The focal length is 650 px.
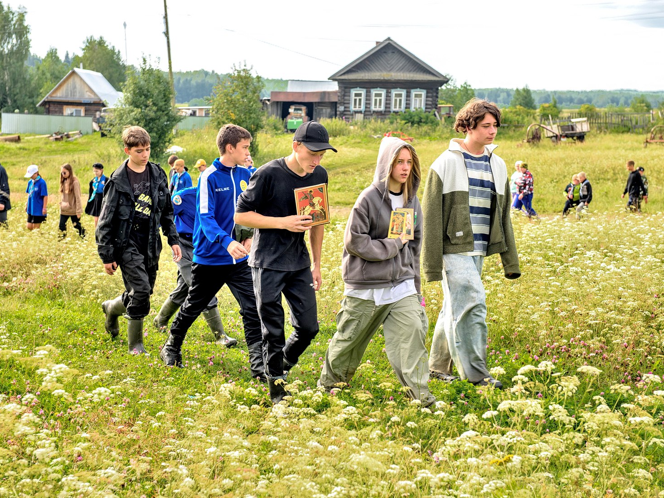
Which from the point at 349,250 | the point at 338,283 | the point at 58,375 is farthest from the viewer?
the point at 338,283

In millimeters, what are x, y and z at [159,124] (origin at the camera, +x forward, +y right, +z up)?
(27407, -7266, 5243)

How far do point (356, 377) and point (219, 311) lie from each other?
303 centimetres

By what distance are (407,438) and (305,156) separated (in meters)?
2.07

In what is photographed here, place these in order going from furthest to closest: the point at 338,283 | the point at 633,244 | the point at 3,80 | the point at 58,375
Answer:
the point at 3,80 > the point at 633,244 > the point at 338,283 > the point at 58,375

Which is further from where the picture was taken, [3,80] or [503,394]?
[3,80]

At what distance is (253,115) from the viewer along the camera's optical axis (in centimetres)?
2782

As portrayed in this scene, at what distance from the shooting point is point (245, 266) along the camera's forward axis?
5.66m

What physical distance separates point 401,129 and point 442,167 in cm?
3569

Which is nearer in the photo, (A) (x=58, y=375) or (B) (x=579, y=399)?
(A) (x=58, y=375)

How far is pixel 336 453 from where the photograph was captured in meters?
3.43

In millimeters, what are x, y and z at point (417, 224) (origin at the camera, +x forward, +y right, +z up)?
(5070, 667, 193)

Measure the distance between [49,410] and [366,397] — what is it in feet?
7.68

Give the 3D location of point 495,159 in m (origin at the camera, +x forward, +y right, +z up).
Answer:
(5.50, 1.37, 0.76)

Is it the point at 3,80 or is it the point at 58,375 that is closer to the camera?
the point at 58,375

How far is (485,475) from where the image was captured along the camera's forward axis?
341cm

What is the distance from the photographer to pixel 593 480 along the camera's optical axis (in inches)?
140

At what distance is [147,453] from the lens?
12.8 feet

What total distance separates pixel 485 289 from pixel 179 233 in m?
3.72

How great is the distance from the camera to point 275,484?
3.04 m

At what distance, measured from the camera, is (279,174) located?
190 inches

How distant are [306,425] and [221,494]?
2.51 feet

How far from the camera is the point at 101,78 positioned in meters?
63.8
